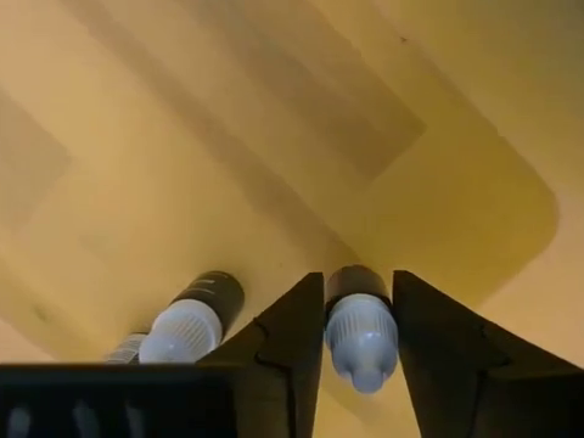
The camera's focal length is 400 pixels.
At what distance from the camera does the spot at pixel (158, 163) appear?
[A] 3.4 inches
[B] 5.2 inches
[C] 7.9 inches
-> B
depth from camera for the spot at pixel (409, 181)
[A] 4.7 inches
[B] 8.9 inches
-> A
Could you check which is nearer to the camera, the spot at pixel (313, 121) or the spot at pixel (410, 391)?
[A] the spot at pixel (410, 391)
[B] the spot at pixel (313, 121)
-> A
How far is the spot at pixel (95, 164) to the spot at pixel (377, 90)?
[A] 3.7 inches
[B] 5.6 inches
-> A
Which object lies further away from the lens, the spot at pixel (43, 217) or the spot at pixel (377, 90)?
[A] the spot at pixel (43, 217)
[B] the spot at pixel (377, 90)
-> A
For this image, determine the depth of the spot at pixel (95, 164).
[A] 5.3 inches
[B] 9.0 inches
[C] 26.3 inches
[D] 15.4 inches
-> A
